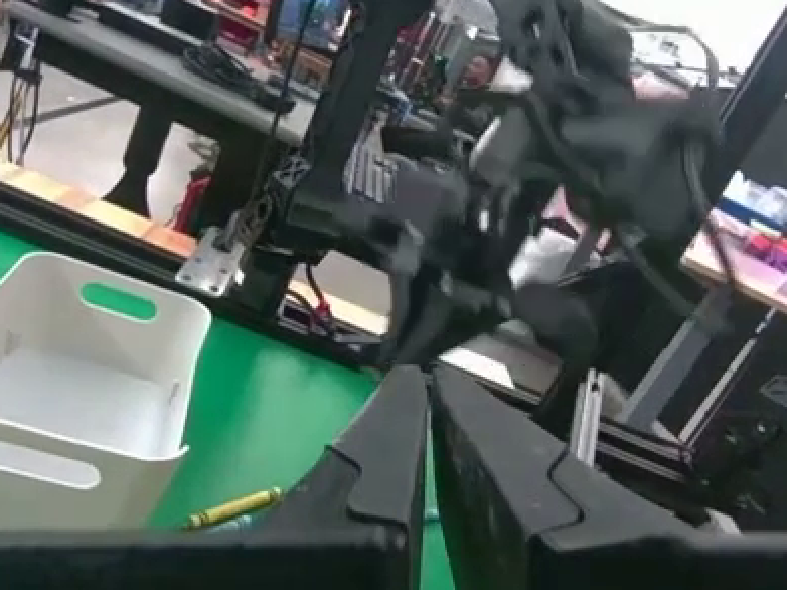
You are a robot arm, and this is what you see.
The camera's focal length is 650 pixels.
Q1. Of the two sideways gaps around the yellow-brown crayon seen at (232, 506), is the gap to the left border the smaller one? Return JSON.
A1. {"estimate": "yes"}

Q2. Within the frame, could more equal-width items be lined up side by side to the right of the yellow-brown crayon seen at (232, 506) than to its left? Return JSON.
A2. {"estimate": "yes"}

